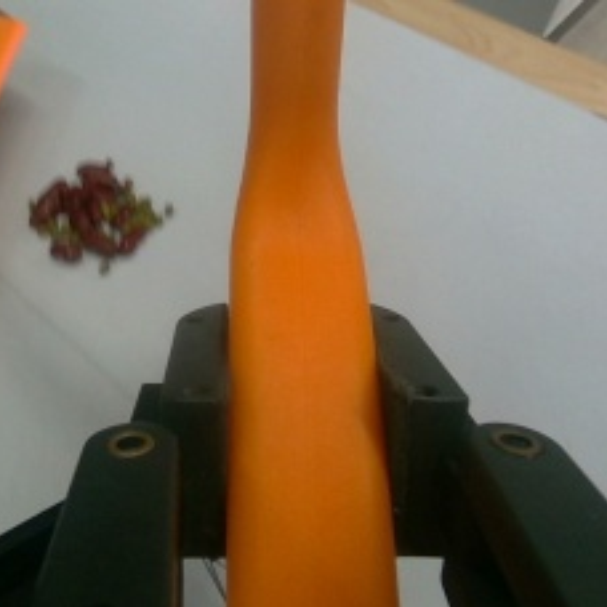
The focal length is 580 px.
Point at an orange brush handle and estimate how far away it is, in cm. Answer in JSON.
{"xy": [312, 576], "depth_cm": 7.1}
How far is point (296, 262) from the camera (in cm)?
10.0
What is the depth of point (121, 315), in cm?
22.7
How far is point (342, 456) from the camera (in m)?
0.08
